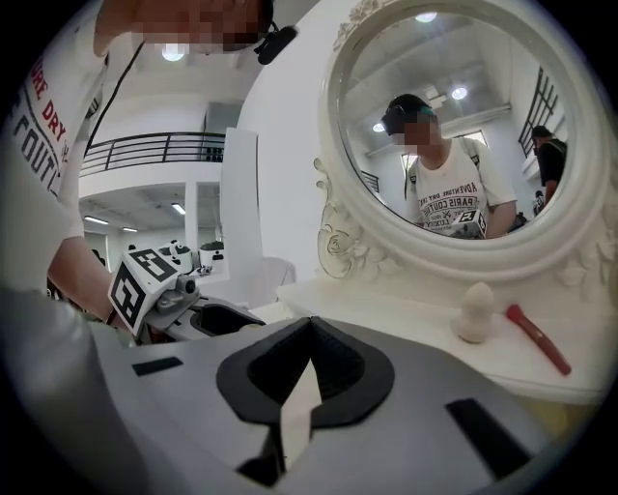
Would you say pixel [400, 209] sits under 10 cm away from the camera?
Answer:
no
